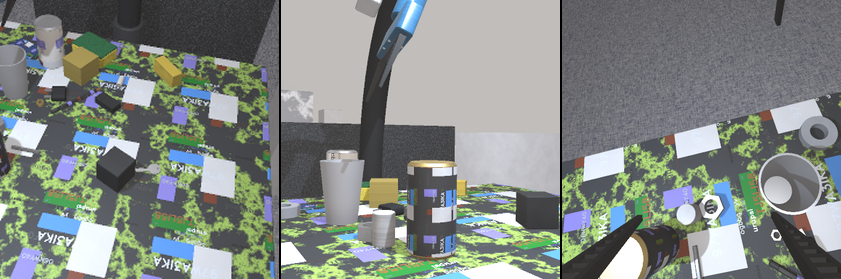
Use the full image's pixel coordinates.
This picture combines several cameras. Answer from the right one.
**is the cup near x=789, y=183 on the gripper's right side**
Yes

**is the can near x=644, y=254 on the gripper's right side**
No

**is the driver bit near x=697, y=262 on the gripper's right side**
No

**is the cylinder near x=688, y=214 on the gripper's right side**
No

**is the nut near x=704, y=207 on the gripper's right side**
No

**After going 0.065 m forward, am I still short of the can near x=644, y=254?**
Yes

